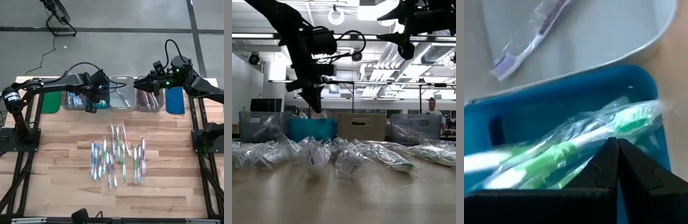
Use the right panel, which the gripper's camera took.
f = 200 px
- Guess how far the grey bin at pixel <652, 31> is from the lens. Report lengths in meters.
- 0.169 meters
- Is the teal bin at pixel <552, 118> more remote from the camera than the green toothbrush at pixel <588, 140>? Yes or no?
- yes
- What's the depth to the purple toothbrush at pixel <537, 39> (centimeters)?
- 20.9 centimeters
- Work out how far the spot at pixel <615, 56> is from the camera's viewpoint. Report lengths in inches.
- 7.2 inches
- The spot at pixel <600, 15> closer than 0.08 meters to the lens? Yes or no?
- no
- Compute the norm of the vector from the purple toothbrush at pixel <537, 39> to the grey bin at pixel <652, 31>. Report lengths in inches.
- 4.4 inches
